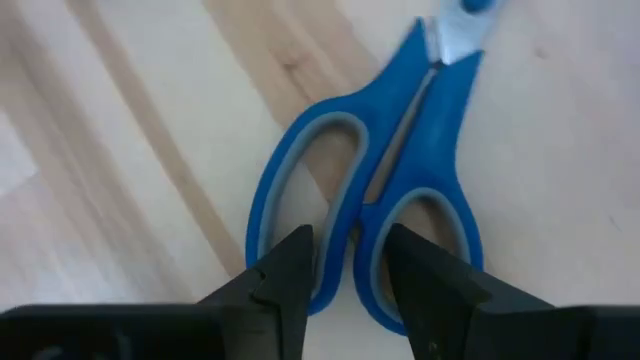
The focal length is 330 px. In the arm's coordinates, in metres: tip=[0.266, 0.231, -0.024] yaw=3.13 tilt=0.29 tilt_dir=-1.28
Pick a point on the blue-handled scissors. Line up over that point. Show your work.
Blue-handled scissors: at (385, 190)
Going straight down, the gripper lands at: (352, 238)
Gap right in the image ~ 0.010 m
Gap up in the image ~ 0.017 m
Image right, in the arm's axes = (cos(yaw), sin(yaw)) = (cos(3.13), sin(3.13)) = (-1.000, 0.012)
Image up, in the arm's axes = (-sin(yaw), cos(yaw)) = (-0.012, -1.000)
Move = gap right * image right + gap up * image up = 0.010 * (-1.000, 0.012) + 0.017 * (-0.012, -1.000) = (-0.010, -0.017) m
Goal = tip + move = (0.266, 0.231) + (-0.010, -0.017) = (0.256, 0.214) m
Length of the move = sqrt((-0.010)**2 + (-0.017)**2) = 0.01972 m
Lined up before moving (within 0.02 m)? 0.01972 < 0.02, so yes
